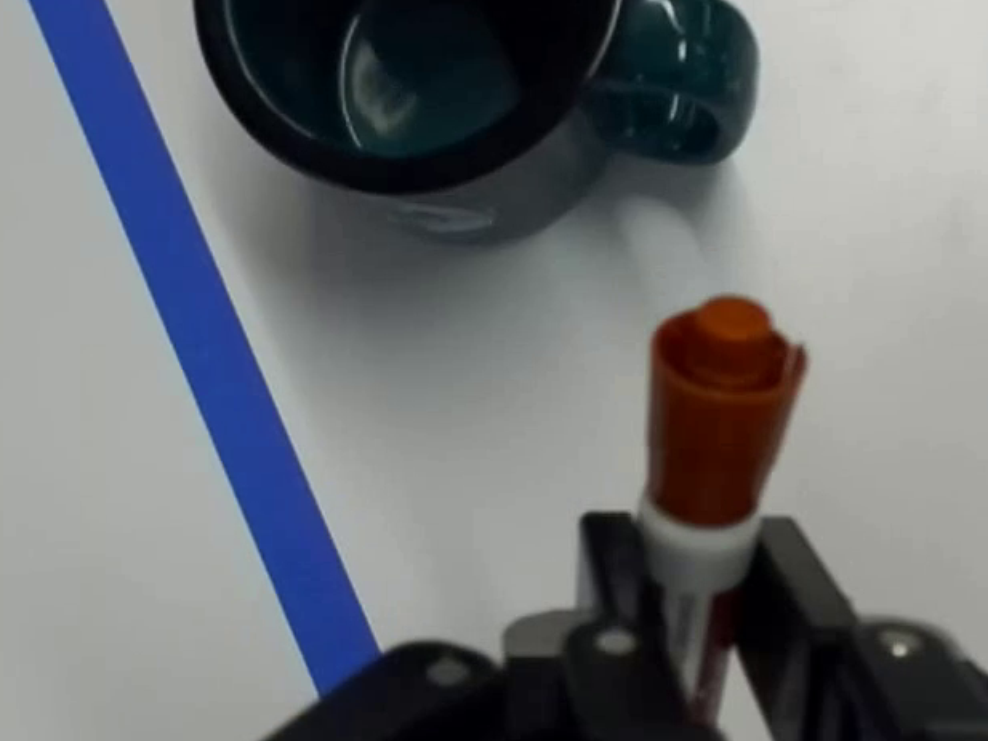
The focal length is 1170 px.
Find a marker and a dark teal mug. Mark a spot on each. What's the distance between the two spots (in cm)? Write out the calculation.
Marker: at (724, 360), depth ≈ 13.6 cm
Dark teal mug: at (445, 56), depth ≈ 34.2 cm
Offset in the image plane ≈ 11.3 cm
Depth offset = 34.2 - 13.6 = 20.6 cm
Distance = √(offset in the image plane² + depth offset²) = √(11.3² + 20.6²) = 23.5 cm
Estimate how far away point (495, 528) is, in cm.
35.4
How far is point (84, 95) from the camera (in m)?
0.38
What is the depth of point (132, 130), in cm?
37.4
